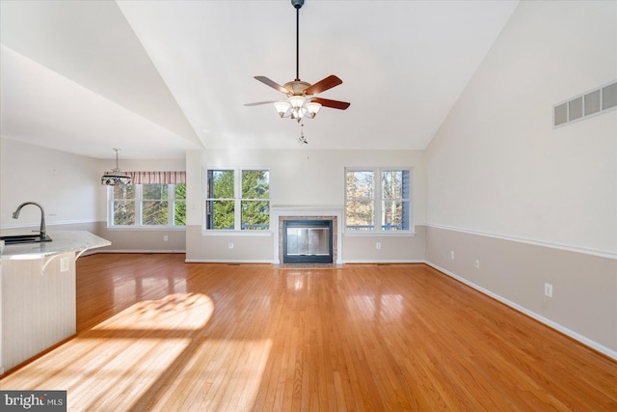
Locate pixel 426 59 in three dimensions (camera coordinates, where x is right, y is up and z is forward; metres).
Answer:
(1.72, 2.14, 3.64)

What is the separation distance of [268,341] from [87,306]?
8.62 ft

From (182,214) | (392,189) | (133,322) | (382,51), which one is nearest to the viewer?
(133,322)

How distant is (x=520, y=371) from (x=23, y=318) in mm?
4092

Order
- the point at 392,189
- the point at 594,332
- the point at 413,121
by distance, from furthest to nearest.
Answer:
1. the point at 392,189
2. the point at 413,121
3. the point at 594,332

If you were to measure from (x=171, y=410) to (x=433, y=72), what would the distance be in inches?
193

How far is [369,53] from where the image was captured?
3.57 metres

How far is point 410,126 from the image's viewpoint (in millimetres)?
4926

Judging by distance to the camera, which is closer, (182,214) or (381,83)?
(381,83)

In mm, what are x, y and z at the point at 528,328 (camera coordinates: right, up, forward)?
(2360, -1312, 2678)

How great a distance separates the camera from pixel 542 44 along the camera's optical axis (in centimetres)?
274

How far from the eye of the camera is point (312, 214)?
5.46 meters

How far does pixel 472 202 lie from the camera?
3.98m

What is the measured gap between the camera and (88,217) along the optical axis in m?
6.47

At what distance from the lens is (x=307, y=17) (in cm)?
314

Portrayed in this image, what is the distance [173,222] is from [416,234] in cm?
619

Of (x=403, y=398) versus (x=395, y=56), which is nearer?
(x=403, y=398)

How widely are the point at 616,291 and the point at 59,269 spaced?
5021 mm

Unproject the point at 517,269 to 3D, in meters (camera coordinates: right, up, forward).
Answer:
(2.64, -0.80, 3.16)

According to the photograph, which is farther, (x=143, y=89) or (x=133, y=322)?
(x=143, y=89)

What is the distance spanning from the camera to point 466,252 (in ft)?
13.6

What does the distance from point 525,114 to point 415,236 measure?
124 inches

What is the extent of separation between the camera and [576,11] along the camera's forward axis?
94.1 inches
